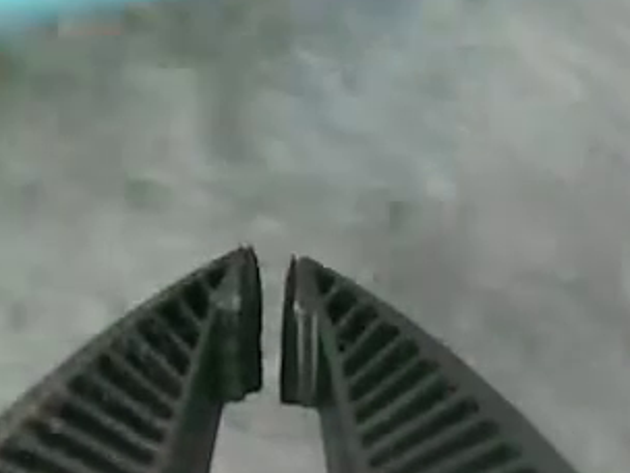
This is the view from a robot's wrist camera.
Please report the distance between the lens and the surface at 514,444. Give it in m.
0.096 m.
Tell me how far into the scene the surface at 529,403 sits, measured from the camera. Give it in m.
0.197 m.
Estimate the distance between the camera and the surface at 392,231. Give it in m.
0.195 m.
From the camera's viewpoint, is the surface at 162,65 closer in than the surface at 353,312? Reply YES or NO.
NO.
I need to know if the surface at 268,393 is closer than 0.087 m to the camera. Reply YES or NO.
NO.
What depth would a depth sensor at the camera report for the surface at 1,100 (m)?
0.184 m.
